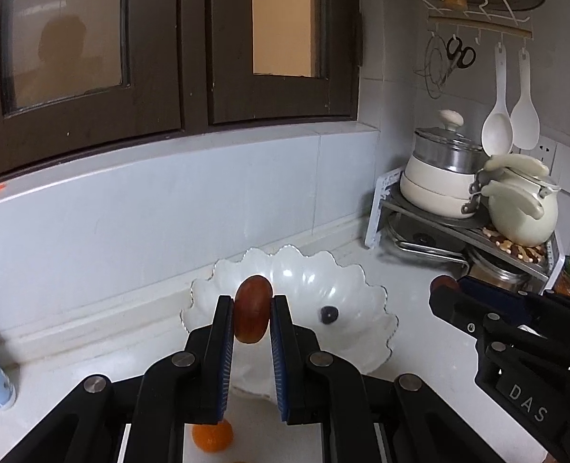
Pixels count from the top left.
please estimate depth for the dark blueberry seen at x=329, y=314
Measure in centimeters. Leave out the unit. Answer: 42
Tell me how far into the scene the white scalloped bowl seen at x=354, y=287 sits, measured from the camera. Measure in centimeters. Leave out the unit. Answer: 44
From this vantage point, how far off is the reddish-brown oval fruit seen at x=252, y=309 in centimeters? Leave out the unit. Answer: 11
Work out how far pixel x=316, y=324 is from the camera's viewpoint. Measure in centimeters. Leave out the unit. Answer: 42
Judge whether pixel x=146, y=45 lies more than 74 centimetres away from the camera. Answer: no
